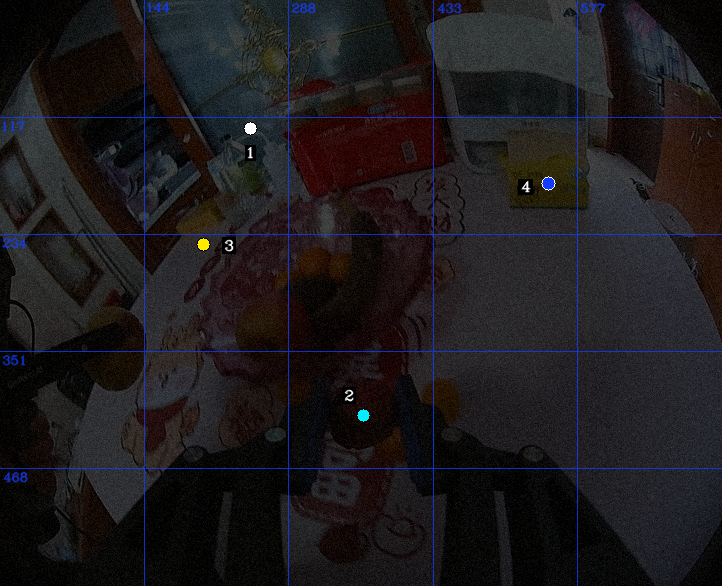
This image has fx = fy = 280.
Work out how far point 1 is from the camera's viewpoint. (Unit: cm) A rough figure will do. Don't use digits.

Fifty-nine centimetres

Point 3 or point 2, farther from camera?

Point 3

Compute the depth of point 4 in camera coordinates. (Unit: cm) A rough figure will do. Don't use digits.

Twenty-nine centimetres

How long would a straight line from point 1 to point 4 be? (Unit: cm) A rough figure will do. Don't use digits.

Seventy-two centimetres

